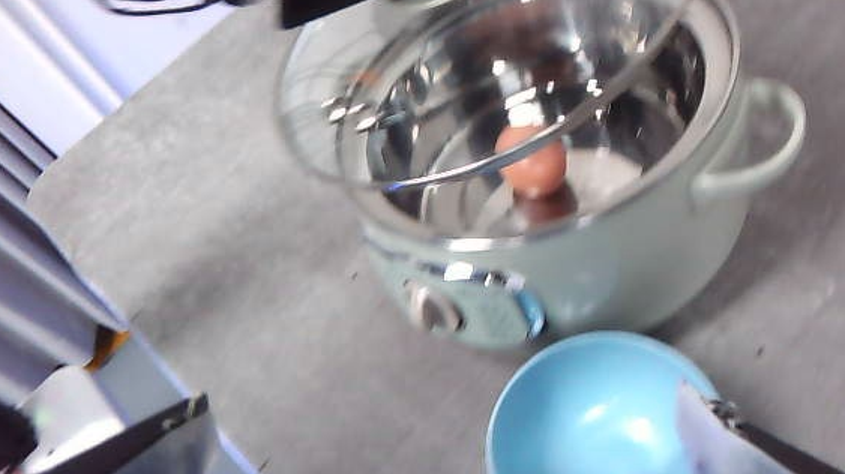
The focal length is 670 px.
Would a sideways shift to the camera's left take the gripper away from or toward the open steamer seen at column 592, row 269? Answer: away from
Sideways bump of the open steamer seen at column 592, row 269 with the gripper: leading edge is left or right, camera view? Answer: right
